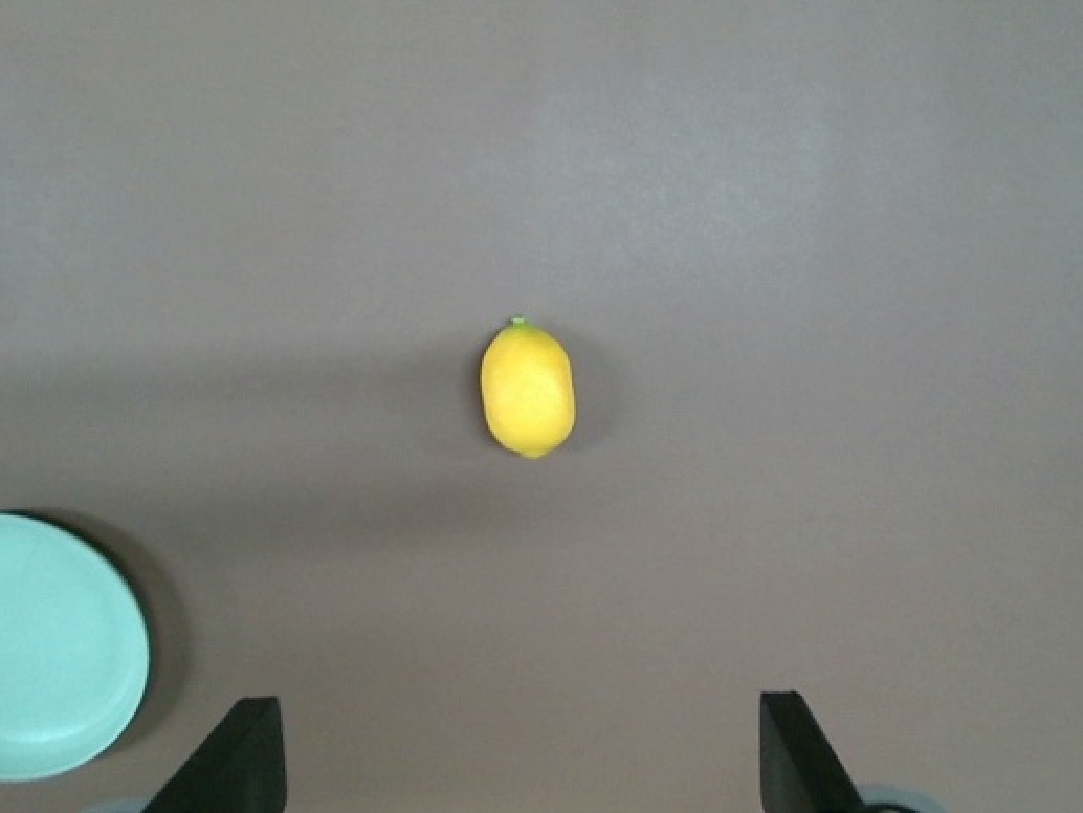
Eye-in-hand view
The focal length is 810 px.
> How wide should I open the fingers to get around the lemon at (528, 388)?
6.1 centimeters.
> Report the depth value at the lemon at (528, 388).
51.1 centimeters.
> How long do you think the lemon at (528, 388) is?
9.4 centimeters.
